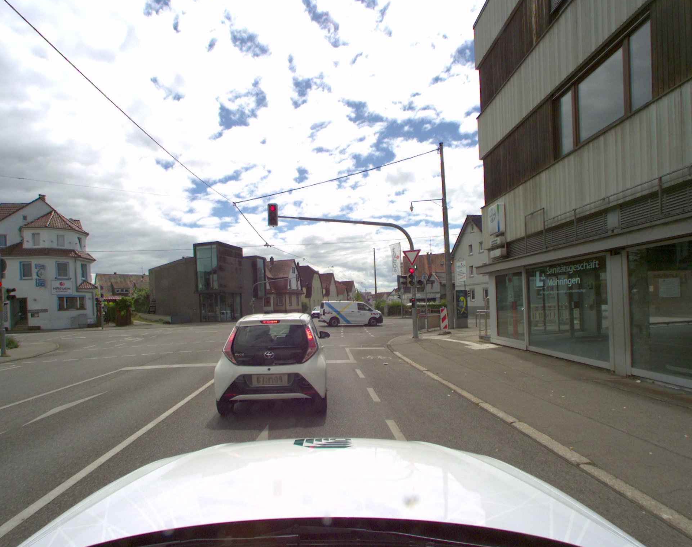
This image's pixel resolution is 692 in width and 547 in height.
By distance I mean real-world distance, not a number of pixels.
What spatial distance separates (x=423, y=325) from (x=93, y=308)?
34.5 metres

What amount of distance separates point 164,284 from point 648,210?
167 ft

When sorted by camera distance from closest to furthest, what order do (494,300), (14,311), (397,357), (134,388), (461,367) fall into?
1. (134,388)
2. (461,367)
3. (397,357)
4. (494,300)
5. (14,311)

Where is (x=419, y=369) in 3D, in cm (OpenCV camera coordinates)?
(177, 234, 856)

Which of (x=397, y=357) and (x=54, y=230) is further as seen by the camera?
(x=54, y=230)

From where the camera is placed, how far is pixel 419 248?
1653cm

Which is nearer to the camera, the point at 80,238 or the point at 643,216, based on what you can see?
the point at 643,216

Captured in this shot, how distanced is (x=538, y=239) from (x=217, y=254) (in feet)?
125

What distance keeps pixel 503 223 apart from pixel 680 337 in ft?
18.6

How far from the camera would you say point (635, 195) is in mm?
6472

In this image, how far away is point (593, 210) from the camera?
7.44 m

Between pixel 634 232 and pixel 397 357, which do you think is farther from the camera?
pixel 397 357

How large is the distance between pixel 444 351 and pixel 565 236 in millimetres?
4423

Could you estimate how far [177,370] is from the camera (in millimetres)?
8475

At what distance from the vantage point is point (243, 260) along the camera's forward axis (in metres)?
48.5

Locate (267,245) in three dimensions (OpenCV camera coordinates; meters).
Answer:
(-6.92, -2.31, 29.99)

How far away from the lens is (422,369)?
8.39 m

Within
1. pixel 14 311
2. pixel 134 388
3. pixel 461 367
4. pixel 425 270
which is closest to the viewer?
pixel 134 388

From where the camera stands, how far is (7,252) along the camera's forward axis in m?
31.8

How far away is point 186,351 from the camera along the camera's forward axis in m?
12.8

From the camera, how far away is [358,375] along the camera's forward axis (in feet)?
25.4

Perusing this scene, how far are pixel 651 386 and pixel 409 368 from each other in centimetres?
444

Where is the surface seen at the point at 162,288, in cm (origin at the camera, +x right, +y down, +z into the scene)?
(-2579, 216, 4682)
